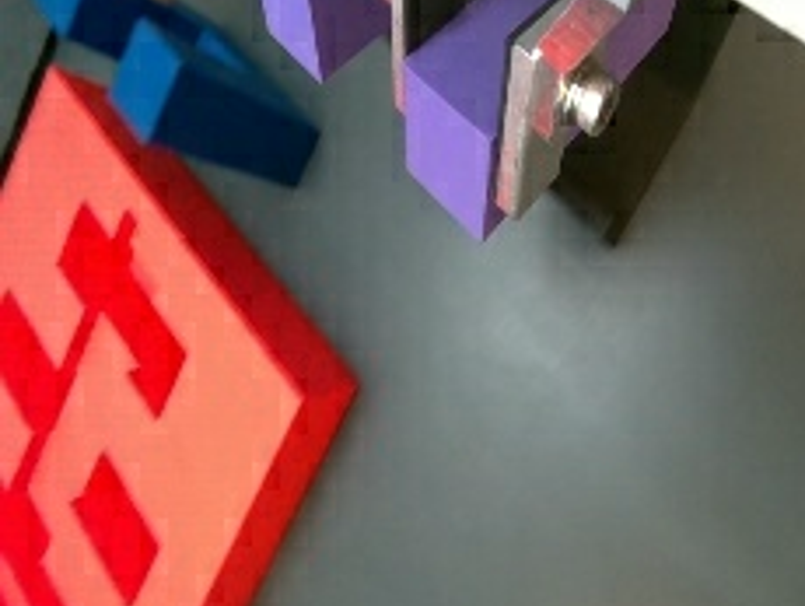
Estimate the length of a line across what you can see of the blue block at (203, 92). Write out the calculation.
Actual span: about 9.9 cm
Edges: (120, 65), (316, 131)
Span in the image = sqrt((316 - 120)^2 + (131 - 65)^2) = 207 px
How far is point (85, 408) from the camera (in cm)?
30.9
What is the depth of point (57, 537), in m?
0.30
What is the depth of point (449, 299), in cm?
27.7
